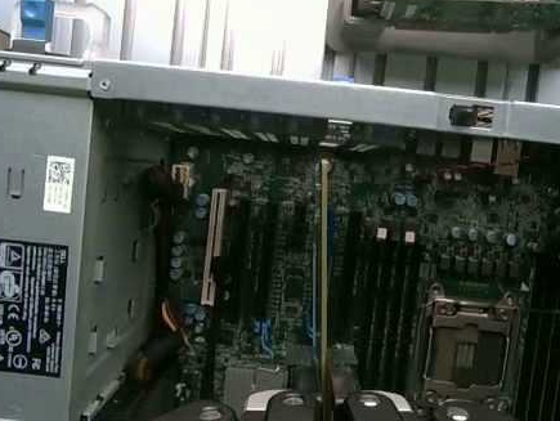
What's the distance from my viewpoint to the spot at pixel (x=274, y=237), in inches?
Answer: 15.0
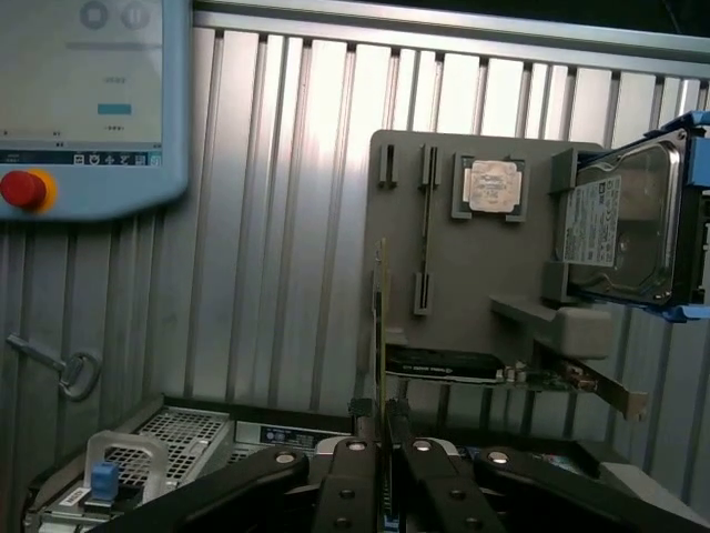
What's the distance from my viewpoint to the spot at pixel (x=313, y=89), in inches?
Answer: 15.4
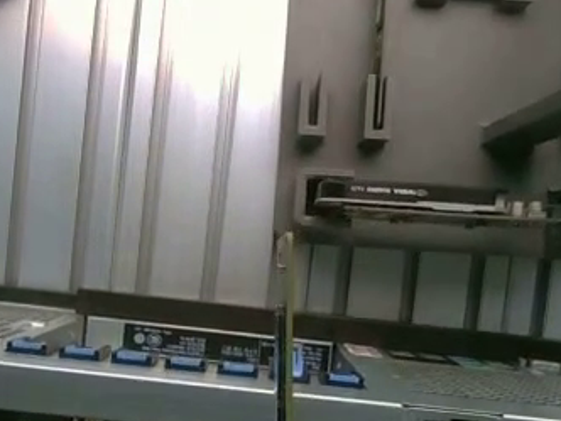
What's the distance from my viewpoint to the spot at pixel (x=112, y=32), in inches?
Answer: 15.7
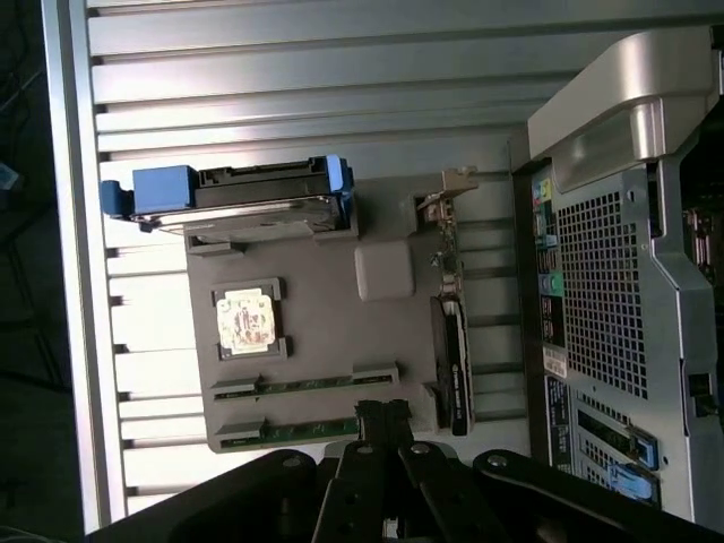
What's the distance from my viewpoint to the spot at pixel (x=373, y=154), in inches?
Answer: 14.4
